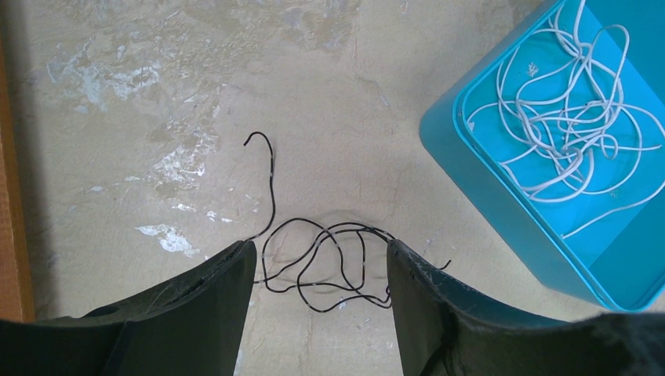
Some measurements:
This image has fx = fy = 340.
lens-to-spot at pixel (63, 23) distance ... 21.8 cm
the spot at pixel (461, 125) depth from viewpoint ... 19.9 cm
depth to the spot at pixel (285, 226) ... 23.9 cm
distance between the spot at pixel (99, 185) and the spot at pixel (596, 229) ... 37.4 cm
the spot at pixel (99, 185)-the spot at pixel (596, 229) closer to camera ... The spot at pixel (99, 185)
the spot at pixel (63, 251) depth (from camera) ... 21.7 cm
the spot at pixel (111, 113) z-depth ... 22.2 cm
Euclidean the spot at pixel (111, 113)–the spot at pixel (63, 251) ... 9.5 cm
